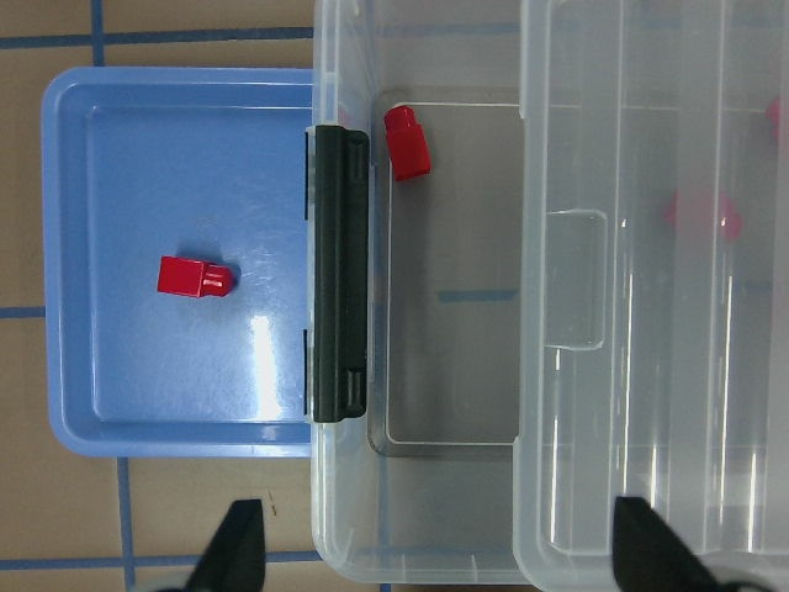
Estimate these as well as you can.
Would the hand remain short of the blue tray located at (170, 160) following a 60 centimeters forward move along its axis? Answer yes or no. no
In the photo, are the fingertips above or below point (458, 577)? above
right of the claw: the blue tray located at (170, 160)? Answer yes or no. no
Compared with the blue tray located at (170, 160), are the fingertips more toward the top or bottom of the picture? bottom
